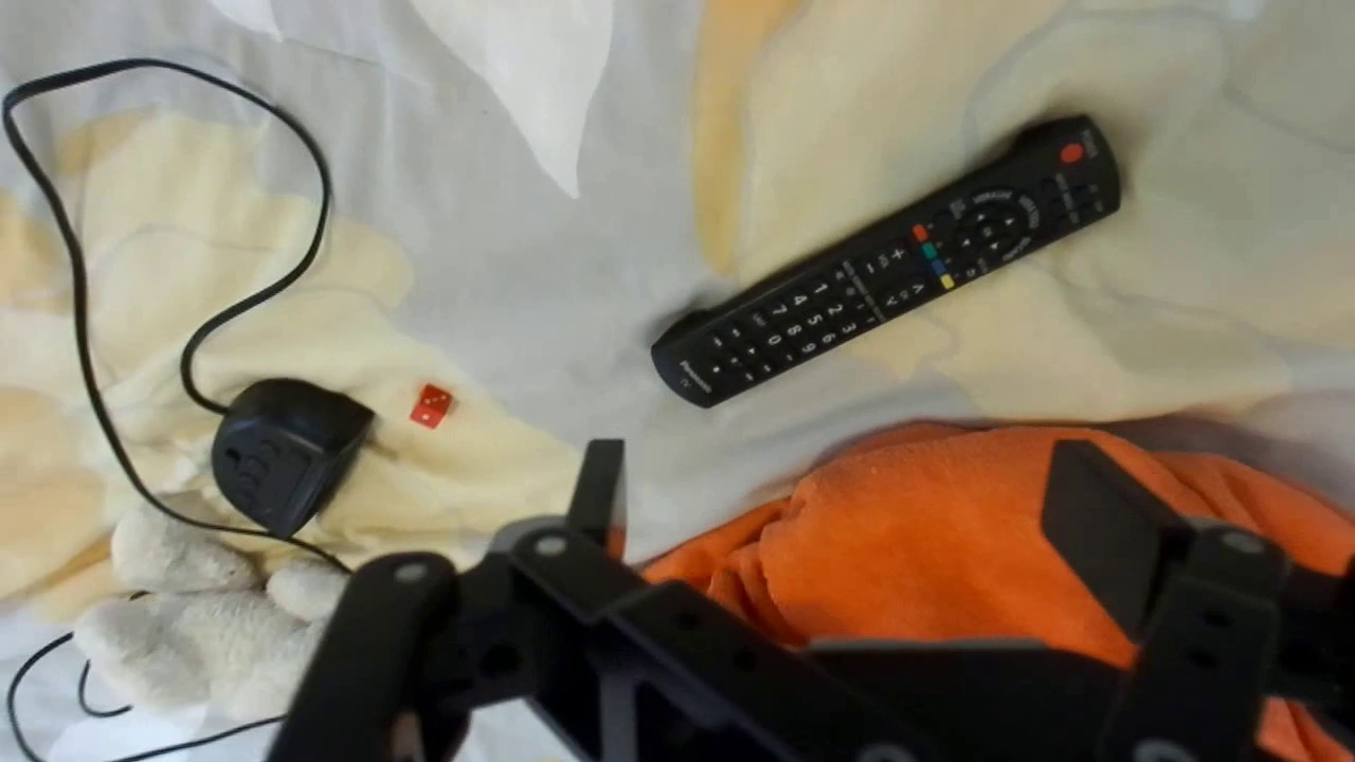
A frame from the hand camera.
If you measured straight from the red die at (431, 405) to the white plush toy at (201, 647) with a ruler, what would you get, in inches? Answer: Somewhere around 9.1 in.
